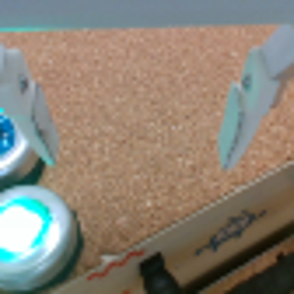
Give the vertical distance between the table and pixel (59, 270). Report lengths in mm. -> 18
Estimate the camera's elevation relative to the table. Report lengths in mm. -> 261
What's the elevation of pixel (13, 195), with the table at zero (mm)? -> 37
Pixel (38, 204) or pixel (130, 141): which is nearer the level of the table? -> pixel (130, 141)
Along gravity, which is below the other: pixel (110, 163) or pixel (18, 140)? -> pixel (110, 163)
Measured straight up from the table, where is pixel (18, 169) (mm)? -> 29
